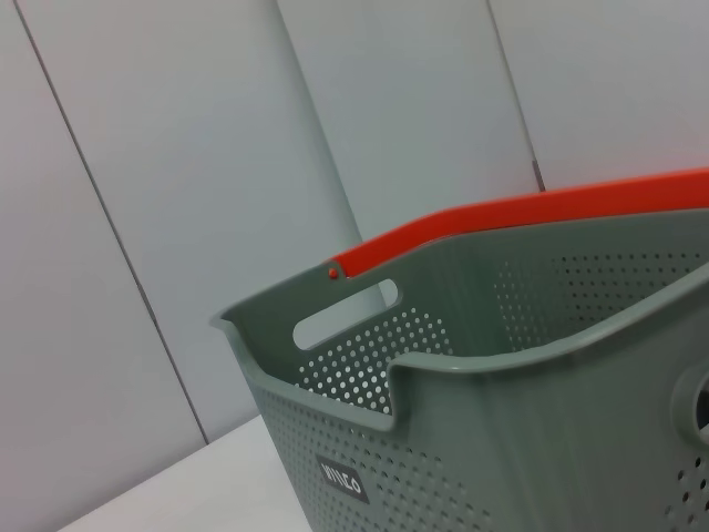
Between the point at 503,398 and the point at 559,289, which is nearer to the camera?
the point at 503,398

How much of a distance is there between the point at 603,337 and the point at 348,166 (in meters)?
0.67

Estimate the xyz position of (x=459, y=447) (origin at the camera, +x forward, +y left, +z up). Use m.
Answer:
(0.273, -0.040, -0.073)

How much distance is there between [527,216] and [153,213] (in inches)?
18.61

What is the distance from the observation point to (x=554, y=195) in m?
0.52

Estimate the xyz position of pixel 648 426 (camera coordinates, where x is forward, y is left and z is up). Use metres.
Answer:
(0.254, -0.108, -0.059)

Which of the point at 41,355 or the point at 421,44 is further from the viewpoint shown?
the point at 41,355

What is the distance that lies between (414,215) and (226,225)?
10.03 inches

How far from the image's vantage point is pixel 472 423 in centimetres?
25.9

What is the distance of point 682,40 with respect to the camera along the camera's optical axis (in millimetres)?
403

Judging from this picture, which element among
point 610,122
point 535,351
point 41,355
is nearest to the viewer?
point 535,351

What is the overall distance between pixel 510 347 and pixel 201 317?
16.28 inches

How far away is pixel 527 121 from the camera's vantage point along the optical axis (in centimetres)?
54.4

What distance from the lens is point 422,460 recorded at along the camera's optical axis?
0.30m

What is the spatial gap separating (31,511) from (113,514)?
107 mm

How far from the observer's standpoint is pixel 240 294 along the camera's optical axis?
34.48 inches

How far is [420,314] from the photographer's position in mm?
627

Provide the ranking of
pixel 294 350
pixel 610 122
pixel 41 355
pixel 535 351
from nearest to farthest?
pixel 535 351 < pixel 610 122 < pixel 294 350 < pixel 41 355

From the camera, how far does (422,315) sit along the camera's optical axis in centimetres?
62.7

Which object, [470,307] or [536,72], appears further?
[470,307]

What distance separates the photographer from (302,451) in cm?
44.2

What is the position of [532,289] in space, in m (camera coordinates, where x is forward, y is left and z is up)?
(0.573, -0.146, -0.019)

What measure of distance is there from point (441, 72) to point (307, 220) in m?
0.35
